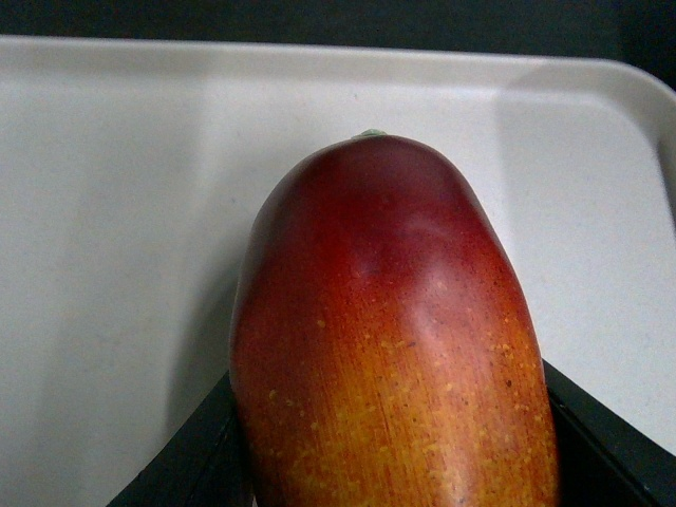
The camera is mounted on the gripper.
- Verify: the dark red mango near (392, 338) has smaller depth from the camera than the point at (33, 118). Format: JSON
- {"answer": true}
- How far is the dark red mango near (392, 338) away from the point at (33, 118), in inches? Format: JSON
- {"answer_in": 5.7}
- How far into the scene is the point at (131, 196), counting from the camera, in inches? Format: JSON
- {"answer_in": 5.3}
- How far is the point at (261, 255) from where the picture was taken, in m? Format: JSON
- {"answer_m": 0.078}
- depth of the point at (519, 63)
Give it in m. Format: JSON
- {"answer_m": 0.147}
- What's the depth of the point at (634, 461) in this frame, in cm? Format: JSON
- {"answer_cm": 6.4}
